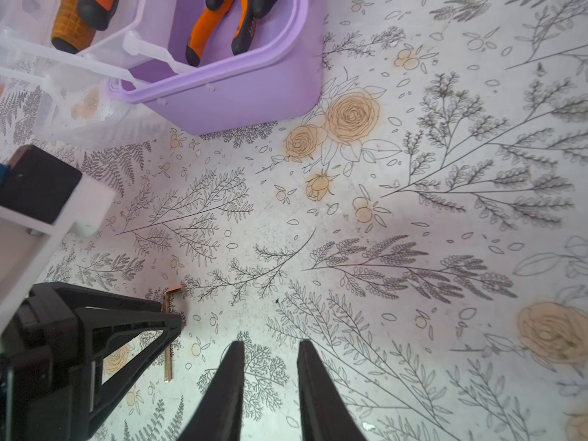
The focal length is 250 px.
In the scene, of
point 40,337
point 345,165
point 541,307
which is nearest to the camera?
point 40,337

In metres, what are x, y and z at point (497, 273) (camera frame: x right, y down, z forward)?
(0.109, 0.027, 0.145)

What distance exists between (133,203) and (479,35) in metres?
0.32

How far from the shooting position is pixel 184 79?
15.6 cm

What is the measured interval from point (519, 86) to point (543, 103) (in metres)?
0.01

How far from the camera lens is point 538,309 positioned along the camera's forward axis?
13.8 cm

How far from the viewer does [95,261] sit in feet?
0.84

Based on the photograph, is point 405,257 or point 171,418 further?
point 171,418

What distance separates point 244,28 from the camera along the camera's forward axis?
20.6 cm

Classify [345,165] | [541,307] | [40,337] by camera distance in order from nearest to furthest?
[40,337] < [541,307] < [345,165]

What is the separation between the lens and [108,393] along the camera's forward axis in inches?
5.59

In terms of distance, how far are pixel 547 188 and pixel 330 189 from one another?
116 millimetres

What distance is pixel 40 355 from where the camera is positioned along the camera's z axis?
10.0cm

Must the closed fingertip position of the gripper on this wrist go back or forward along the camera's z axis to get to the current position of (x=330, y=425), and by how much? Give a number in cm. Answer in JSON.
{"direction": "back", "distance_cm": 3.5}

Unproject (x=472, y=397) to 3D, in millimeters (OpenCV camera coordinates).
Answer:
(91, 85, 139)

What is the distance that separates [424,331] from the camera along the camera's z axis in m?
0.15

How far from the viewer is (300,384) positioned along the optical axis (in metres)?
0.09

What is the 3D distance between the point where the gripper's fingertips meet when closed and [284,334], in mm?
85

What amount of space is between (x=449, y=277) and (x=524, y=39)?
144mm

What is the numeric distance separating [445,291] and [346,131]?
0.386ft

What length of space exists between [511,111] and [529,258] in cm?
8.1

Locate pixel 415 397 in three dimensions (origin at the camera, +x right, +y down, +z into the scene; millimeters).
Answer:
(66, 92, 146)

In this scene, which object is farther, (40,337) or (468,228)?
(468,228)

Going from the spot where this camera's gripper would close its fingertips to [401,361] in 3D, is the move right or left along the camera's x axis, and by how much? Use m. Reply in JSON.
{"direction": "right", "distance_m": 0.071}

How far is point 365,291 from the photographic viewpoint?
0.16 m

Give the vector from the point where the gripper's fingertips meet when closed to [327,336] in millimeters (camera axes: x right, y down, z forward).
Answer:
(31, 22, 72)
